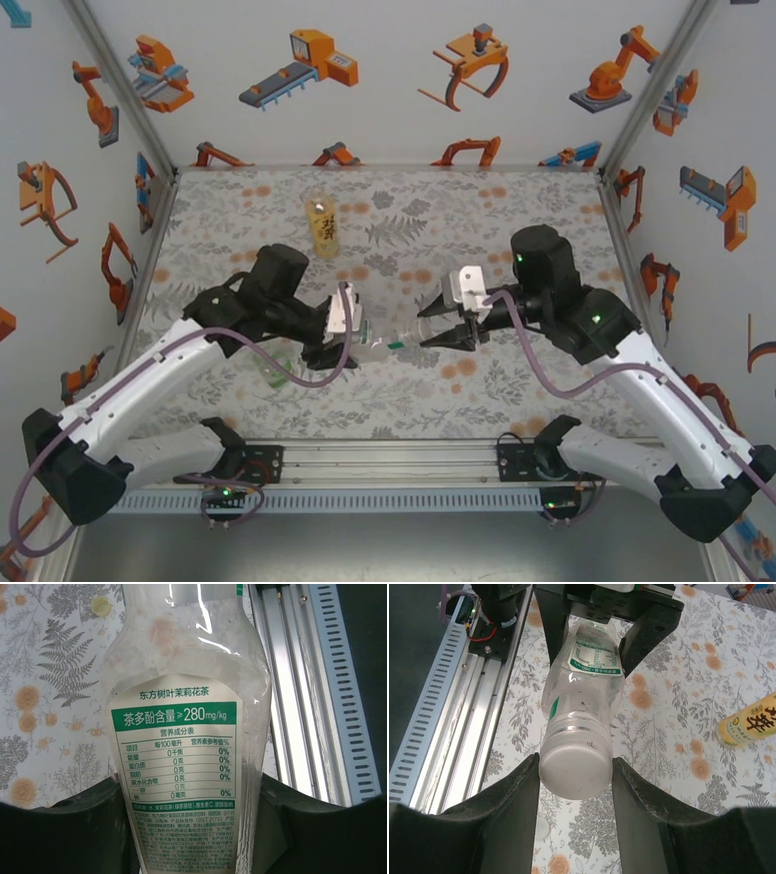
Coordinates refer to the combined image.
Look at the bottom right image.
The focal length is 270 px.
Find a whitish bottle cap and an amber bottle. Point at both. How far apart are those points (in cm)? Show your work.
Whitish bottle cap: pixel (574, 770), depth ≈ 13.6 cm
Amber bottle: pixel (760, 722), depth ≈ 43.9 cm
Offset across the image ≈ 30.3 cm
Depth offset = 43.9 - 13.6 = 30.3 cm
Distance = √(offset across the image² + depth offset²) = √(30.3² + 30.3²) = 42.9 cm
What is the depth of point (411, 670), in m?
0.457
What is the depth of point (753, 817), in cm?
3.7
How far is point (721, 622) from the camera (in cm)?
66.9
